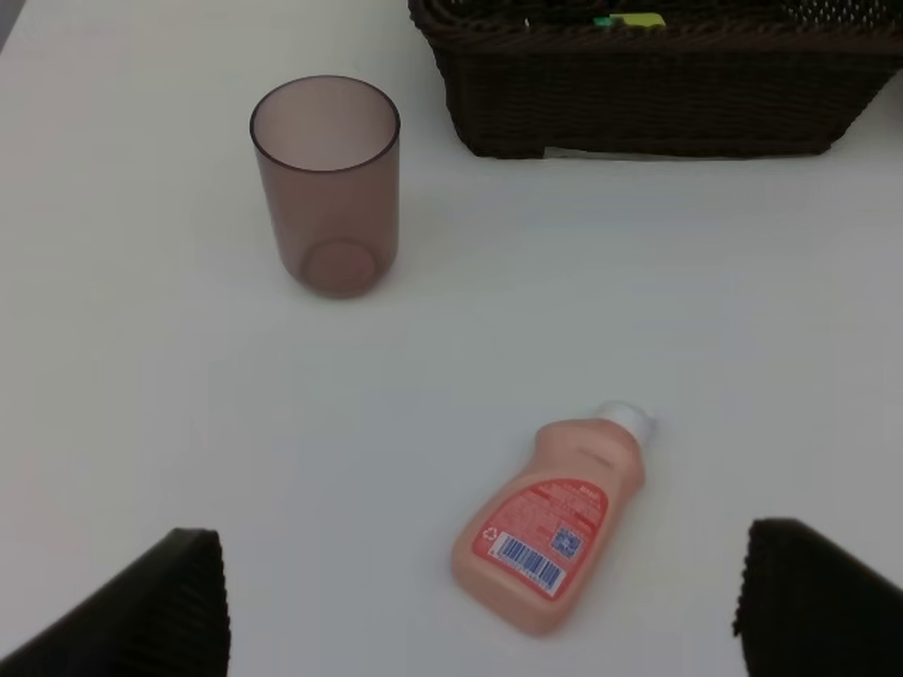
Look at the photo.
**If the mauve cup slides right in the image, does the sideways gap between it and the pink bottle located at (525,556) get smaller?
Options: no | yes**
yes

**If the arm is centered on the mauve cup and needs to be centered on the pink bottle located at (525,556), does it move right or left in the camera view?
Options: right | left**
right

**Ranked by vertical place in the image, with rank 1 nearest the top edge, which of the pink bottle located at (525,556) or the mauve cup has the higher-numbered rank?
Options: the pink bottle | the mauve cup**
the pink bottle

